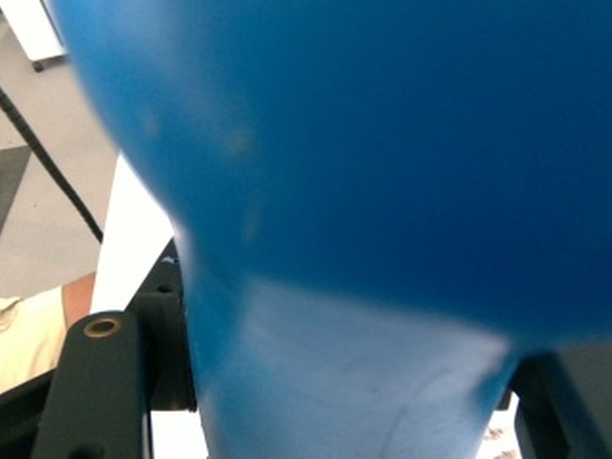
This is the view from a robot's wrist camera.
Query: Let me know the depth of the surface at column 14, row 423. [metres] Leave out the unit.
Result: 0.062
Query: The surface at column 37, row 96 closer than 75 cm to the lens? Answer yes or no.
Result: No
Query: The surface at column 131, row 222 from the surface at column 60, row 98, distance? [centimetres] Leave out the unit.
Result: 92.4
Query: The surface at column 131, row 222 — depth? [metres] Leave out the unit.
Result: 0.349
